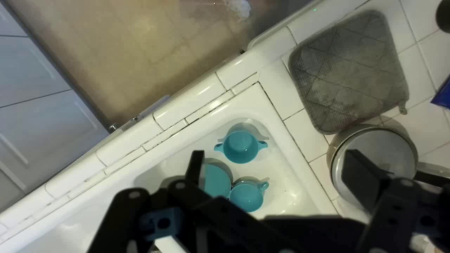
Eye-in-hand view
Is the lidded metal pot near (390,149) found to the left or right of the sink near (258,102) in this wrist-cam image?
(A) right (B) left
A
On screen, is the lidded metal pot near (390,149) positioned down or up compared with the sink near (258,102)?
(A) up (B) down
B
